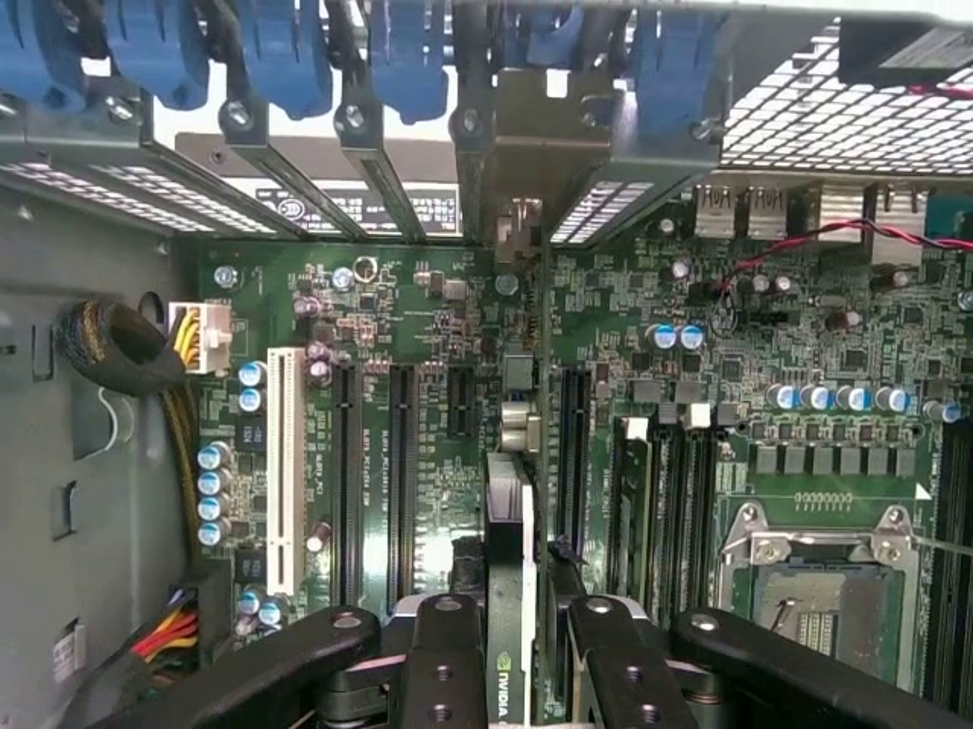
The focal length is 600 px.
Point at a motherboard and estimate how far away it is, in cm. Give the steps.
Location: (738, 448)
Opposite edges: (200, 406), (954, 462)
Size in the image = √((954 − 200)² + (462 − 406)²) = 756 px
Actual size ≈ 27.6 cm
Depth = focal length × actual size / size in the image = 600 × 27.6 / 756 = 21.9 cm
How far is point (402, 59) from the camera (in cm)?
9.2
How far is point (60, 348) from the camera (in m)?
0.153
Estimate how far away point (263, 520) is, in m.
0.218
